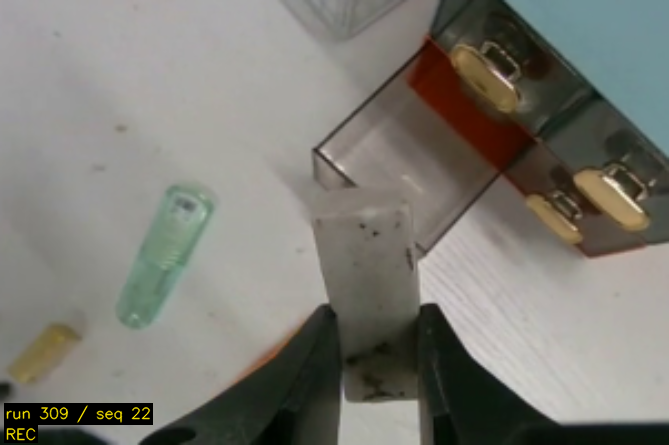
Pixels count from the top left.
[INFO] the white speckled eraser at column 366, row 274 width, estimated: 2.0 centimeters
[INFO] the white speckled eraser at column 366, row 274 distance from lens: 13.5 centimeters
